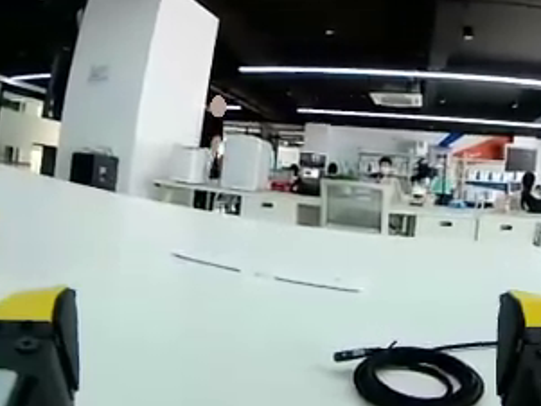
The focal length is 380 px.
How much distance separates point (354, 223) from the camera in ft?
7.578

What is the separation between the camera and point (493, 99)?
5120 millimetres

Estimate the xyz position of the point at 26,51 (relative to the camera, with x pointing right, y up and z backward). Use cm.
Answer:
(-404.4, 225.6, -489.1)

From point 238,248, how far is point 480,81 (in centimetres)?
527.9

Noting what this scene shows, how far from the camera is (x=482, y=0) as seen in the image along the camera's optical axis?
115.02 inches

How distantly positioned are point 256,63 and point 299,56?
0.675 m

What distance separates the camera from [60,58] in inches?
129.46

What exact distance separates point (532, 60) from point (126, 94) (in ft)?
15.961

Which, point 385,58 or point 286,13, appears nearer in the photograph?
point 286,13

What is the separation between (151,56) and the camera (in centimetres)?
296.1

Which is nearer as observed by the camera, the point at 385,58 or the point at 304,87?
the point at 385,58

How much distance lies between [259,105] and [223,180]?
296.4cm

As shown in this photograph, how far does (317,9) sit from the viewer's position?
11.999 feet

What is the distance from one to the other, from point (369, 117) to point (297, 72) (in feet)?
4.228

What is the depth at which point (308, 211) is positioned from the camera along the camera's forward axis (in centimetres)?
258.7

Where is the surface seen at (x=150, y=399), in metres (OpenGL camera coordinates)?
(-0.073, -0.124, -0.203)

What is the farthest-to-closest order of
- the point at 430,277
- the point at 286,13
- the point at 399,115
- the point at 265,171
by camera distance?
the point at 399,115 → the point at 286,13 → the point at 265,171 → the point at 430,277

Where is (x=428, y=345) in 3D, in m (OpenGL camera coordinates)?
(0.143, -0.139, -0.316)

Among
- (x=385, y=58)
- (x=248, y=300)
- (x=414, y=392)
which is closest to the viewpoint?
(x=414, y=392)

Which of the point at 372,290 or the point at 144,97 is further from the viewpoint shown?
the point at 144,97

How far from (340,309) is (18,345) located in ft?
1.245

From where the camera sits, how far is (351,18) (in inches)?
148.08

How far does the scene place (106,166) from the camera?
2872 mm
